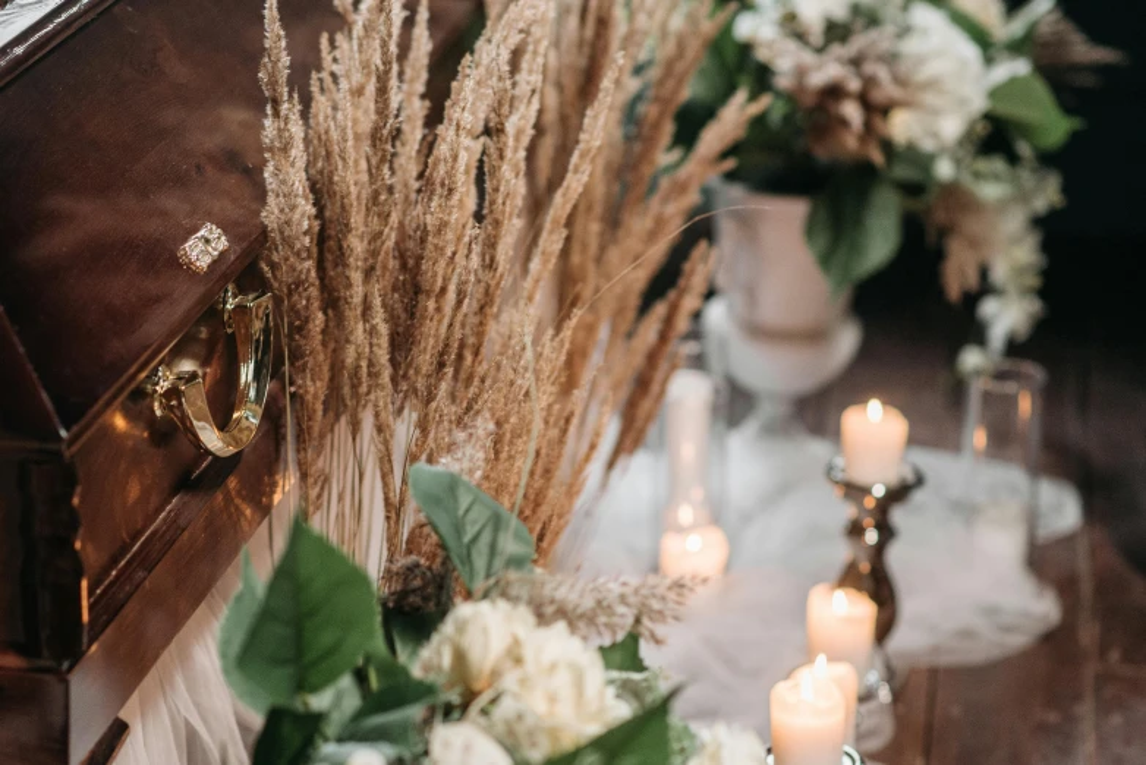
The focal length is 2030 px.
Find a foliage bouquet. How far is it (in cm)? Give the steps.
Pixel: (457, 654)
Edge pixels: (224, 627), (761, 746)
Size in the image = sqrt((761 - 224)^2 + (746 - 627)^2) = 550 px
Actual size: about 34.5 cm
Depth = focal length * actual size / size in the image = 2030 * 34.5 / 550 = 127.3 cm
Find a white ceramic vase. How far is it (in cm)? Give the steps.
Pixel: (774, 302)
Edge pixels: (745, 188), (789, 416)
Size in the image = sqrt((789 - 745)^2 + (416 - 188)^2) = 232 px
Actual size: about 28.7 cm
Depth = focal length * actual size / size in the image = 2030 * 28.7 / 232 = 251.1 cm
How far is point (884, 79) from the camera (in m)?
2.220
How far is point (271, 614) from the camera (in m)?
1.258
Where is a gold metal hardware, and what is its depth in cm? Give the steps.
Pixel: (251, 380)
Edge pixels: (192, 441), (267, 295)
Size in the image = sqrt((267 - 192)^2 + (441 - 295)^2) = 164 px
Actual size: about 11.7 cm
Depth = focal length * actual size / size in the image = 2030 * 11.7 / 164 = 144.8 cm
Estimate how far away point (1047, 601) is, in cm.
239.0
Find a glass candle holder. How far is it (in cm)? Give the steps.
Pixel: (693, 468)
Edge pixels: (690, 573), (693, 339)
Size in the image = sqrt((693 - 690)^2 + (573 - 339)^2) = 234 px
Actual size: about 27.6 cm
Depth = focal length * actual size / size in the image = 2030 * 27.6 / 234 = 239.4 cm
